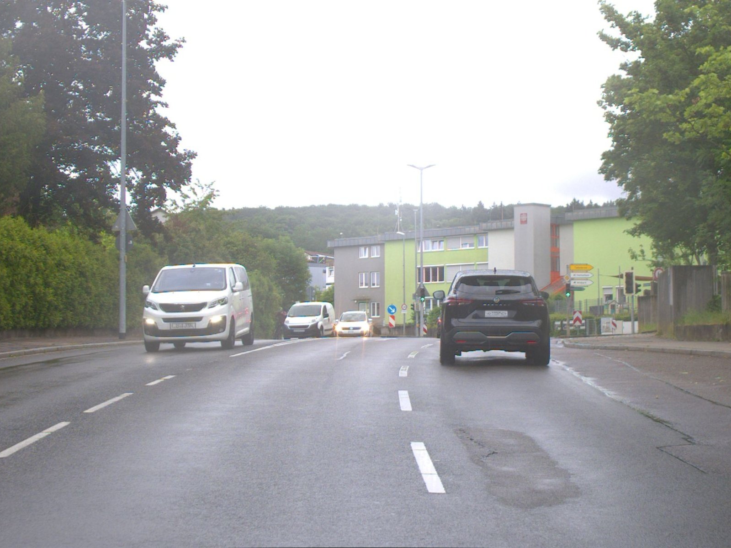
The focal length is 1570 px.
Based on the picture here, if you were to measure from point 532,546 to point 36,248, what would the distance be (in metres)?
34.6

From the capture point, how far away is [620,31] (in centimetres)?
4462

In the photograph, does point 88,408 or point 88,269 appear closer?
point 88,408

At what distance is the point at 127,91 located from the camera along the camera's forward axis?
5644cm

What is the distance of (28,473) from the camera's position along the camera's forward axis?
11.0 m

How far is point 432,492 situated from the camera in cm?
1036

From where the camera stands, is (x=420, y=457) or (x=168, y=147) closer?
(x=420, y=457)

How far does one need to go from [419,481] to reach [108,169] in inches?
1578

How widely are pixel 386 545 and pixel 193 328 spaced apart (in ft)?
82.4

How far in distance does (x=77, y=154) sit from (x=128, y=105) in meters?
3.47

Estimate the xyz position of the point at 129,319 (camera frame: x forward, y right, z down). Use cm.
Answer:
(5221, -788, 152)

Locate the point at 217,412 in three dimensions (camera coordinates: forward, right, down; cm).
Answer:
(1586, -150, 140)

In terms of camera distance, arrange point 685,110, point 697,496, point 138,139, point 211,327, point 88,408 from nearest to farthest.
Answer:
point 697,496
point 88,408
point 211,327
point 685,110
point 138,139

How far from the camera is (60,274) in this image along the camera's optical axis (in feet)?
144

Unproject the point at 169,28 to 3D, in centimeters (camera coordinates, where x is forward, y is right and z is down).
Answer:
(5421, -679, -849)

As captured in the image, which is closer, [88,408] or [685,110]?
[88,408]

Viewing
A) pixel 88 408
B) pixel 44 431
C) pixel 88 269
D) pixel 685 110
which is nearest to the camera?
pixel 44 431

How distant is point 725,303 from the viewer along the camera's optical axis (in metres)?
38.5

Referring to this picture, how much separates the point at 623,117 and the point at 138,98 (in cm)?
1437

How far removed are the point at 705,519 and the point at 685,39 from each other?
3298 centimetres

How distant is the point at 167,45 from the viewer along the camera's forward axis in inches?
2126

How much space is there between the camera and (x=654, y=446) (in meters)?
13.3

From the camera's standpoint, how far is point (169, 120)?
55.7 m
